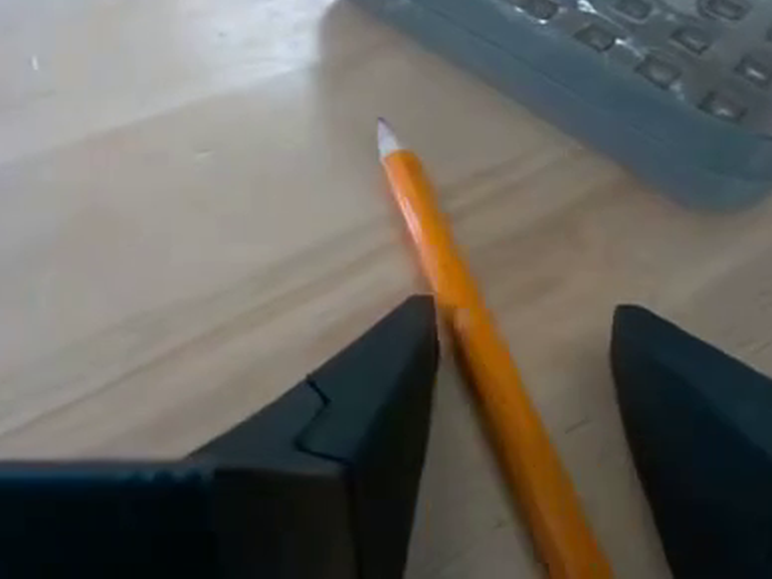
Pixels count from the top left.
Question: How far are the pincers' tips from the orange pencil at column 480, row 359?
Answer: Measured at the fingertips, my distance to the orange pencil at column 480, row 359 is 3.2 cm.

